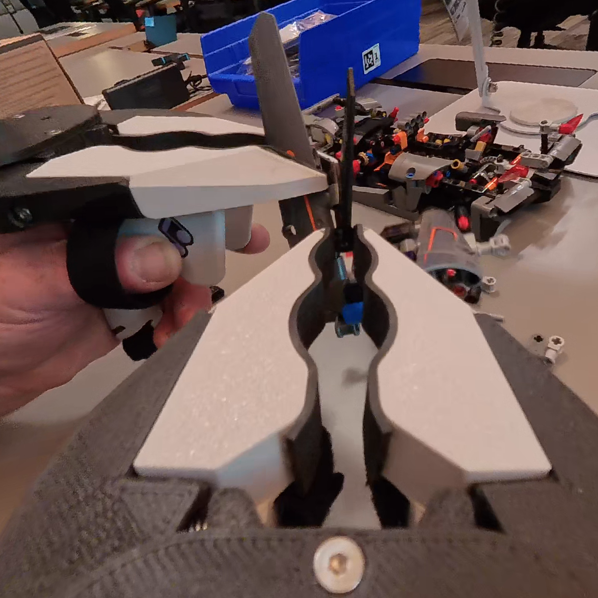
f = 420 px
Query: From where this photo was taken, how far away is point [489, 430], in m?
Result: 0.068m
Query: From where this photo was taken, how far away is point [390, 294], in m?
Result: 0.099m
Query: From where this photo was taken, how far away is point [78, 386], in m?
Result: 0.306m
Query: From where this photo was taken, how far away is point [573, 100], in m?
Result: 0.403m
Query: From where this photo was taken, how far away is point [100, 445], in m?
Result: 0.072m
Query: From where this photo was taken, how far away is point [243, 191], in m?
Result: 0.145m
